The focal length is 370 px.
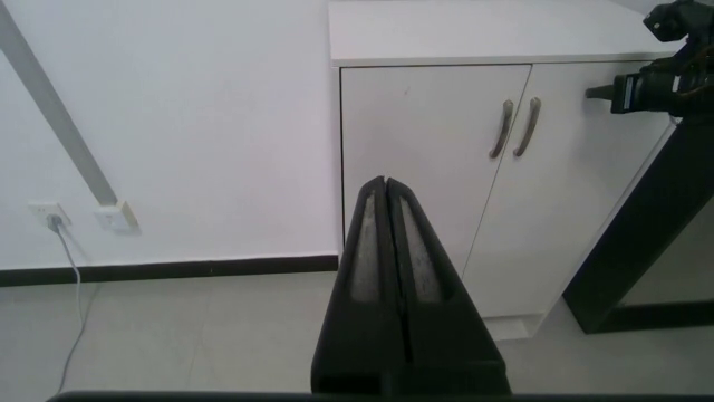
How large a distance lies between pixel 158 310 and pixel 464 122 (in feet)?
2.91

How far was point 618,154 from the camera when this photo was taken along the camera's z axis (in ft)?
1.69

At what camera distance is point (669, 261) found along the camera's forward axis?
71.6 centimetres

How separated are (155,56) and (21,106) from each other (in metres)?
0.28

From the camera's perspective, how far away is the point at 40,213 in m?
0.83

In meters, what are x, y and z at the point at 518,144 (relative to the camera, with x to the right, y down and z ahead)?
(0.219, -0.083, 0.490)

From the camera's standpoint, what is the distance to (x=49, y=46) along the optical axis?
1.958 ft

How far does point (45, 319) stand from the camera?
0.92m

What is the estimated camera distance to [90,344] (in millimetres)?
881

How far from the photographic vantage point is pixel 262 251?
96.8 cm

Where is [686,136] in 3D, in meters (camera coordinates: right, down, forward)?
(0.556, -0.117, 0.609)

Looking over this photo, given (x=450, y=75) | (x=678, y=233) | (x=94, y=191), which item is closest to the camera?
(x=450, y=75)

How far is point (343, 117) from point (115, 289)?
0.90 m

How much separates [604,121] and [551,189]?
117mm

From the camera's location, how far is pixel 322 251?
3.225 feet

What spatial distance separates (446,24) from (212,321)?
84.0 cm

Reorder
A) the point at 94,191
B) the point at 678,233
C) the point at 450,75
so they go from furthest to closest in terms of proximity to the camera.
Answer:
the point at 94,191 → the point at 678,233 → the point at 450,75

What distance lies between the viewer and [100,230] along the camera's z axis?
876mm

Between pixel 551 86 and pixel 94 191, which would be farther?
pixel 94 191

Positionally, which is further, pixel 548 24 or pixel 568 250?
pixel 568 250

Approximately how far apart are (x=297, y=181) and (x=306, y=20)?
33.4 centimetres

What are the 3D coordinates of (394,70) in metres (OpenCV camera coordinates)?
(0.043, -0.148, 0.399)
